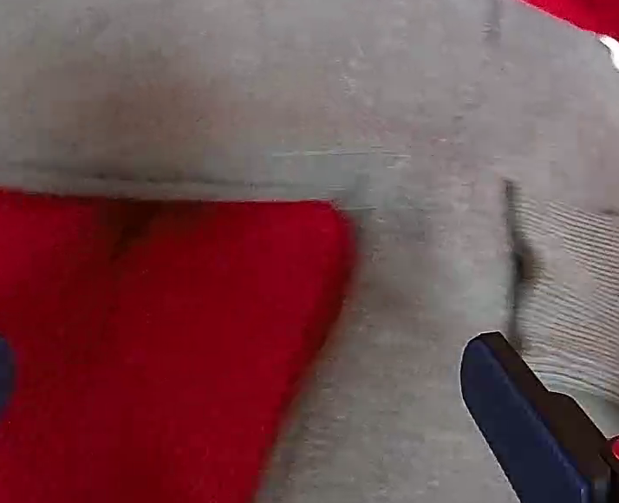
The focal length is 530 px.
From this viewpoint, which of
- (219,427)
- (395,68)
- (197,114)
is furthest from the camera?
(395,68)

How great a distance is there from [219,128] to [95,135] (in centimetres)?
4.1

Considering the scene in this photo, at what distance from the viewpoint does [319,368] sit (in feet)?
0.49

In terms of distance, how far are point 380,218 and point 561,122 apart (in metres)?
0.13

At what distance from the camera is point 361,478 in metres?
0.13

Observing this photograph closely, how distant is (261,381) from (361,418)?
29 mm

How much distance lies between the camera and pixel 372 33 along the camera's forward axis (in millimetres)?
221

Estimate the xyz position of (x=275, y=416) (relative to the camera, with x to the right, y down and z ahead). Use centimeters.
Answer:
(-0.8, 4.5, 14.1)

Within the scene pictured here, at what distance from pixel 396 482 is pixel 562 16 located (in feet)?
1.01

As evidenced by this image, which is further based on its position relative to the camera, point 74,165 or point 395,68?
point 395,68

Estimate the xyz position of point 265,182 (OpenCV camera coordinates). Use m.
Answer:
(-0.014, -0.022, 0.168)

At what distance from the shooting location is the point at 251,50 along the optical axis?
19.1 centimetres

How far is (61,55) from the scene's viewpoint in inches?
5.85

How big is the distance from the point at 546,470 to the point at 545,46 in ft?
0.84

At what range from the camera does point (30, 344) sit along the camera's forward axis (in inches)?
4.93

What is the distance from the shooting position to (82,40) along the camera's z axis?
154mm

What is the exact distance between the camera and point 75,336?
13.3 cm

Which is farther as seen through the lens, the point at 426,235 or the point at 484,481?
the point at 426,235

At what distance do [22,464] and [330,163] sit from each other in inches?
5.22

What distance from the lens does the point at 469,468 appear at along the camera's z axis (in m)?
0.14

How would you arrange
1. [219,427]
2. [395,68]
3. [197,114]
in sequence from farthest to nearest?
[395,68]
[197,114]
[219,427]

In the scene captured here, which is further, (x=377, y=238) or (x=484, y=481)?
(x=377, y=238)

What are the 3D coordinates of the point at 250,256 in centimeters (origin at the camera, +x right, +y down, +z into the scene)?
(-1.7, 0.1, 15.7)
